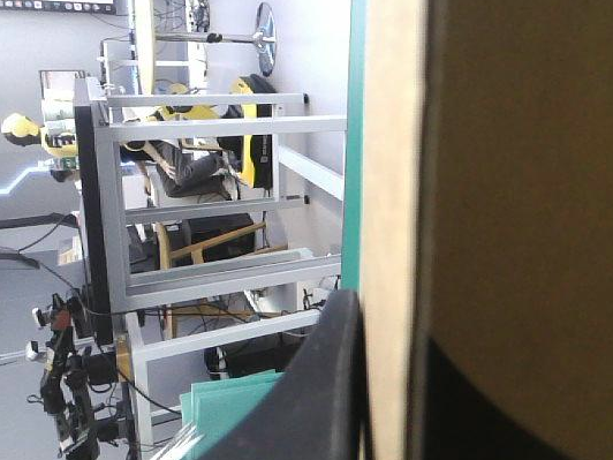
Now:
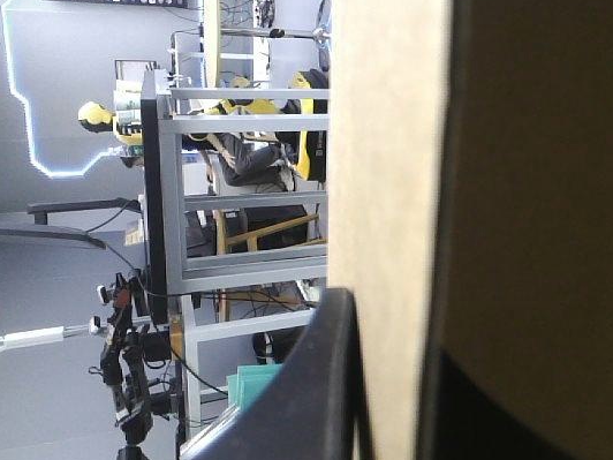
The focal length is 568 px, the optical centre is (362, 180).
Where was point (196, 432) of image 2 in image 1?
[149, 456]
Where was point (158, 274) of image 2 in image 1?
[100, 293]
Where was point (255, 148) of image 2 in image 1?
[195, 157]
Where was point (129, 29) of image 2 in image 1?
[54, 37]
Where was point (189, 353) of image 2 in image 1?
[138, 373]
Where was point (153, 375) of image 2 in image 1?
[98, 399]
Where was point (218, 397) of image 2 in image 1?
[170, 417]
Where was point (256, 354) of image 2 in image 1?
[208, 370]
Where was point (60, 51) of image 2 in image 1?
out of view
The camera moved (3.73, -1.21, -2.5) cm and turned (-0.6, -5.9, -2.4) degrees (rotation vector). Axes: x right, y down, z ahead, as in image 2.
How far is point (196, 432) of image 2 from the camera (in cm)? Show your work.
In image 1: (149, 456)
Lens distortion: small
Without the rotation = (149, 456) rotated by (0.6, 5.9, 2.4) degrees = (204, 432)
Parallax in x = 204 - 196 = 8 px, too small to triangulate
Estimated depth ≈ 207.3 cm
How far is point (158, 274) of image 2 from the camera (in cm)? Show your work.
In image 1: (100, 293)
Lens distortion: small
Without the rotation = (100, 293) rotated by (0.6, 5.9, 2.4) degrees = (164, 273)
Parallax in x = 164 - 158 = 6 px, too small to triangulate
Estimated depth ≈ 202.3 cm
